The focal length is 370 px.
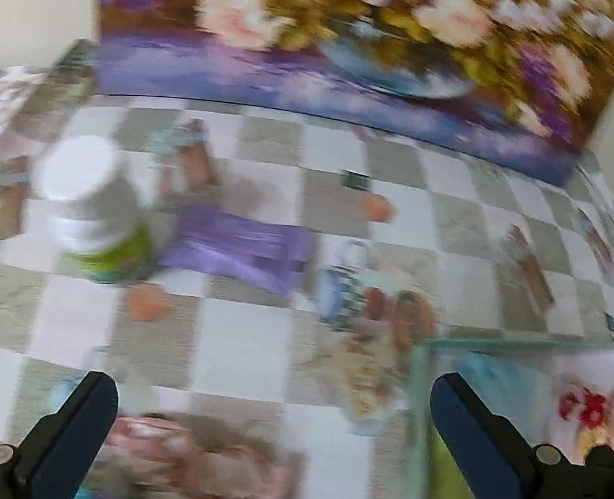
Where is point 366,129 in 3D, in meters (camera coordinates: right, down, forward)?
(0.066, -0.129, 0.383)

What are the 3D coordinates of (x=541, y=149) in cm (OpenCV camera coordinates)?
(29.5, -12.8, 38.8)

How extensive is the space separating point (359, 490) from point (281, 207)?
0.731 feet

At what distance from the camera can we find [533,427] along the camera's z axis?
0.238m

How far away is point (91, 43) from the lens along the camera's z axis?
0.370 meters

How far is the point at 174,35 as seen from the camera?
0.307 metres

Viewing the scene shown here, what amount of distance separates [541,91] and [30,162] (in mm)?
543

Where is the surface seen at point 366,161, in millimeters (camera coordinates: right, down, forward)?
(58, -86, 354)

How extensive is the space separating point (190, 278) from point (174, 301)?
0.070 feet

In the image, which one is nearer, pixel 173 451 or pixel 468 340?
pixel 173 451

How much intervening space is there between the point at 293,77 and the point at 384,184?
0.140 meters

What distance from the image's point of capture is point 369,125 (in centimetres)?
38.5

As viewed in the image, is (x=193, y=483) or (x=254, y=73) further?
(x=254, y=73)

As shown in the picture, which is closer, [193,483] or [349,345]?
[193,483]

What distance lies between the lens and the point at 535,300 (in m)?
0.310

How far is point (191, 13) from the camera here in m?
0.293

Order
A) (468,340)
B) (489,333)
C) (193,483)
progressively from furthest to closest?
(489,333) → (468,340) → (193,483)

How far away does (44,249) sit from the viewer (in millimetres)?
242

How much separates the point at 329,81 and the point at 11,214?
1.071ft

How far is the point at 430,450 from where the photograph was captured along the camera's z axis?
0.709 ft

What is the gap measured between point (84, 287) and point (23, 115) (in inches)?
8.57

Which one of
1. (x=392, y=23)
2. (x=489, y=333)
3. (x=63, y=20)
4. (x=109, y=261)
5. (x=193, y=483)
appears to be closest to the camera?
(x=193, y=483)

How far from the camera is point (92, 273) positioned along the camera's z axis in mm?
213
